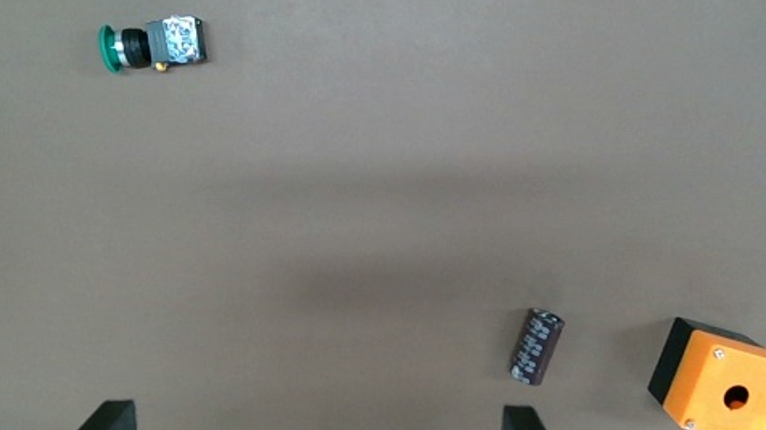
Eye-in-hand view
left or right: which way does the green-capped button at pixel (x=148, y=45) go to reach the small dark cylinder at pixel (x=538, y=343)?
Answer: right
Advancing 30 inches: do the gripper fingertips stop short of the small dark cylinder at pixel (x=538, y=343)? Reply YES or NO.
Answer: NO
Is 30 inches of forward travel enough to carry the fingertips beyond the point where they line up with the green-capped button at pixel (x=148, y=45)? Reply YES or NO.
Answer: YES
